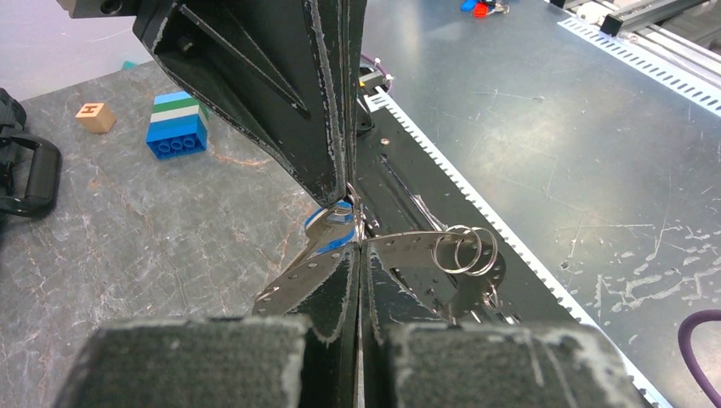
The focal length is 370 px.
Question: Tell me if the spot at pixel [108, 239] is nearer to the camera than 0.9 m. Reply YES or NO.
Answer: YES

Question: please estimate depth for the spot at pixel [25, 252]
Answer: roughly 0.408 m

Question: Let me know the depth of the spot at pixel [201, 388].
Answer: roughly 0.030 m

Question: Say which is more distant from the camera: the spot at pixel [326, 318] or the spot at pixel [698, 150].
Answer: the spot at pixel [698, 150]

